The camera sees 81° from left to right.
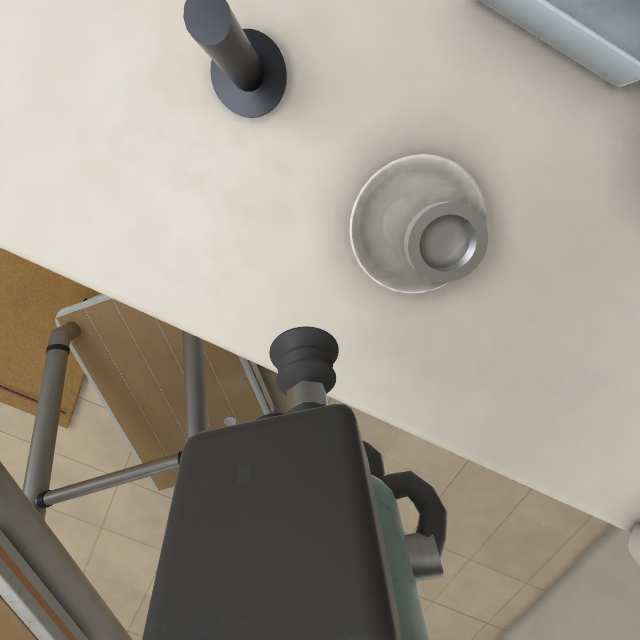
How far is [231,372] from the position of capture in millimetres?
1211

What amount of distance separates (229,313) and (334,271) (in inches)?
4.04

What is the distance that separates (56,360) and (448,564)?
1.723 m

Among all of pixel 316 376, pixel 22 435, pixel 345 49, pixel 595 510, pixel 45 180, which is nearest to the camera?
pixel 316 376

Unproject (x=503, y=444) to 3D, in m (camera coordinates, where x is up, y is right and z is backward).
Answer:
(-0.125, 0.185, -0.378)

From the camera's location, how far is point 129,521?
5.311ft

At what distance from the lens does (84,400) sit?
4.680 feet

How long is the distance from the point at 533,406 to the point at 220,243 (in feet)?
1.083

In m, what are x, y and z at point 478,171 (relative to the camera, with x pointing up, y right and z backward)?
(0.117, 0.125, -0.296)

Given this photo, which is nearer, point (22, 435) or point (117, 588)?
point (22, 435)

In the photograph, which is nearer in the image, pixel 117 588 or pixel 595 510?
pixel 595 510

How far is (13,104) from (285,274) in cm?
24.6

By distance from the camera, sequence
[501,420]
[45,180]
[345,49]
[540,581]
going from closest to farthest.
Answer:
[345,49]
[45,180]
[501,420]
[540,581]

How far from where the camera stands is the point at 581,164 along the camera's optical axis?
292mm

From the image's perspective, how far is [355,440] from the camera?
6.1cm

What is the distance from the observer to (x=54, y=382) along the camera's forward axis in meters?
1.009

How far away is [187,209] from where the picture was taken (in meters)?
0.312

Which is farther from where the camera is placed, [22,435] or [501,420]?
[22,435]

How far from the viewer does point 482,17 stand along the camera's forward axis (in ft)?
0.864

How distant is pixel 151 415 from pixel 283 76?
48.41 inches

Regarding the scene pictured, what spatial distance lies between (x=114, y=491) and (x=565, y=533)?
1.895 metres

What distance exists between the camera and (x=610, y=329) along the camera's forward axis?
1.099ft

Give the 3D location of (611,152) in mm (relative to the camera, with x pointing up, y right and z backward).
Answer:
(129, 224, -289)
